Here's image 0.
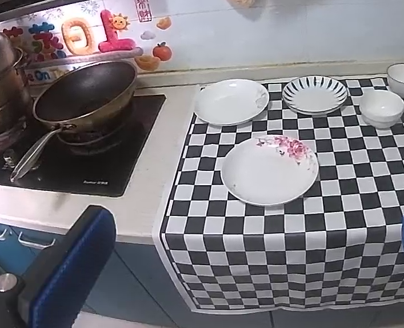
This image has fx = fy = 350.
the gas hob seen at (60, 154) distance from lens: 36.4 inches
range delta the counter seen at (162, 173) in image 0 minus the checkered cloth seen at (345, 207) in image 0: 6.7 inches
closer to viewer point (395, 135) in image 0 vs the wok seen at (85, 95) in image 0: point (395, 135) in image 0
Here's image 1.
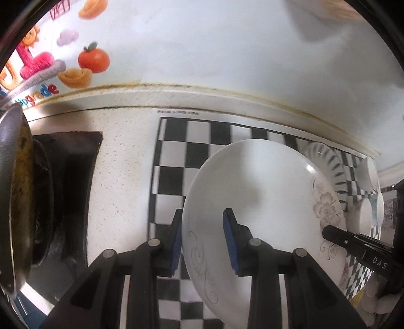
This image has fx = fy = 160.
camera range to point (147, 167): 10.1 inches
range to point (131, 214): 9.1 inches
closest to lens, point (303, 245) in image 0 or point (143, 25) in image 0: point (303, 245) in image 0
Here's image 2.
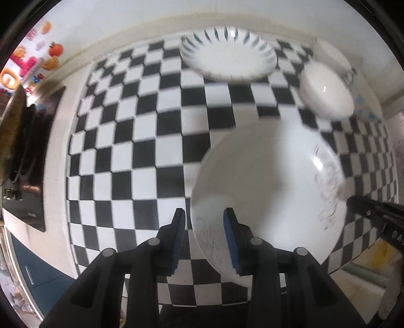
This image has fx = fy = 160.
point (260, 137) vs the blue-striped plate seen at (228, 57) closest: point (260, 137)
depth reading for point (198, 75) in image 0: 41.3 inches
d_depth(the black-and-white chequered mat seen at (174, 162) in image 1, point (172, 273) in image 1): 8.0 inches
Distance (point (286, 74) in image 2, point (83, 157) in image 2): 16.0 inches
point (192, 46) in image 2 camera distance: 9.1 inches
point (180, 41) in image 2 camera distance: 9.8 inches
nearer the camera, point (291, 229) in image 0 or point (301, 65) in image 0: point (291, 229) in image 0
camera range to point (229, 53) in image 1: 7.2 inches
